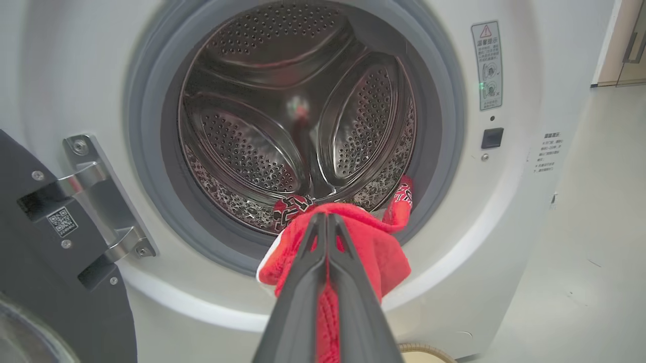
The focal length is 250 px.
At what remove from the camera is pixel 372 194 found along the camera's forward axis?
0.345m

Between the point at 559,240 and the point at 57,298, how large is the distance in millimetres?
1056

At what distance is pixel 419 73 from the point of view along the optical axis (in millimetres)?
224

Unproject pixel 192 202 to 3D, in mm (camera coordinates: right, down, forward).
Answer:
(-135, 24, 261)

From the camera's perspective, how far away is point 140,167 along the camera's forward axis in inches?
8.65

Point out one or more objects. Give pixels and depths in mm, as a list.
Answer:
- gasket (146, 152): 214 mm

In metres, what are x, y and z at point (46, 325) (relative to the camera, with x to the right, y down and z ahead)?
(-0.181, 0.097, 0.153)

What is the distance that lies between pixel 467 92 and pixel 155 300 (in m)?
0.389

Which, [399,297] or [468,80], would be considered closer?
[468,80]

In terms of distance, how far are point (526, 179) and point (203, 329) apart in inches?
16.16

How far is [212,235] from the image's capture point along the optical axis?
0.268 meters

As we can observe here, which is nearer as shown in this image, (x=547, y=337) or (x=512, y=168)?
(x=512, y=168)

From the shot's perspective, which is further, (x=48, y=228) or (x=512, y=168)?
(x=512, y=168)

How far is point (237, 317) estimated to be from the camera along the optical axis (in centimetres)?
31.6

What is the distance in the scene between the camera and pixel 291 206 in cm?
37.9

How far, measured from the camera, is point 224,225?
30.1 centimetres

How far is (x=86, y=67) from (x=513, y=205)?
1.391 ft

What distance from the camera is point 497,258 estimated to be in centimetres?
31.1
